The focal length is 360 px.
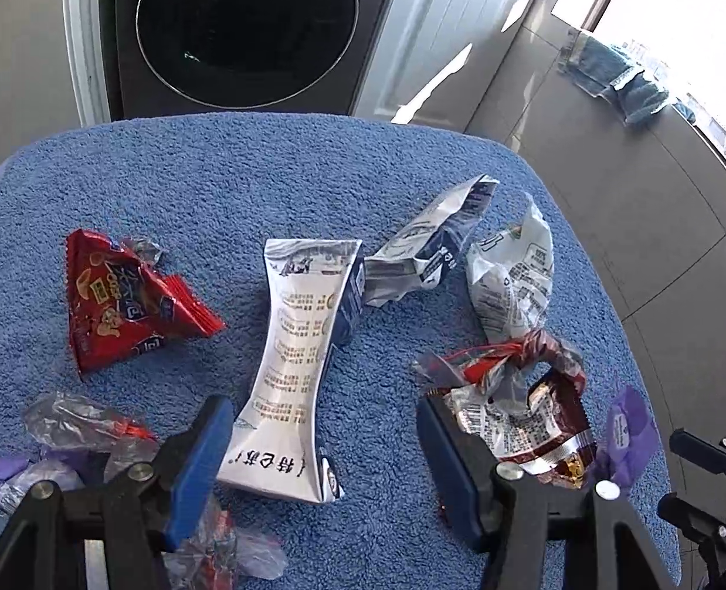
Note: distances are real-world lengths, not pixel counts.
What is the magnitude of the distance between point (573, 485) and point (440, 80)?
103.9cm

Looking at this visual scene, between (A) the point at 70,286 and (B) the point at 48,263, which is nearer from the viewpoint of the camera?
(A) the point at 70,286

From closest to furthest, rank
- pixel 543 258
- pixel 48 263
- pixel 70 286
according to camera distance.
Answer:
pixel 70 286 < pixel 48 263 < pixel 543 258

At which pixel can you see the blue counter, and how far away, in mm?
[389, 169], 311 mm

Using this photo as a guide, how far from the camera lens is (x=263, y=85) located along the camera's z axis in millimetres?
727

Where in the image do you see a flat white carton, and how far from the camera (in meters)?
(295, 368), 0.152 meters

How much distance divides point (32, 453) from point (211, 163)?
23.8 cm

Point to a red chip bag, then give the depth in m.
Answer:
(125, 309), 0.153 m

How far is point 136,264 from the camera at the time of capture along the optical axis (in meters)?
0.138

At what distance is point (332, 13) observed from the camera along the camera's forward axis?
613 millimetres

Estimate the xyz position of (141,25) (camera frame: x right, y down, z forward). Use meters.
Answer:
(-0.438, -0.574, 0.485)

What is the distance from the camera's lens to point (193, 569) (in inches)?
3.52

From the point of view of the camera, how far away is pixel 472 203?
0.236 metres

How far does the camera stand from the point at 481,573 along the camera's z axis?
0.157 metres

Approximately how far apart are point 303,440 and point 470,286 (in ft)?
0.557

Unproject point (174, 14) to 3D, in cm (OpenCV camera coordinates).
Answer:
(-36.6, -59.0, 49.7)

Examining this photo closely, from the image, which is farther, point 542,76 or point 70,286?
point 542,76

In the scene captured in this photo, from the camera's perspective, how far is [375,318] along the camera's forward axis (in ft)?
0.745

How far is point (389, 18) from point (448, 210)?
77.7 cm

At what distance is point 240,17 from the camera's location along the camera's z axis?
0.560 metres
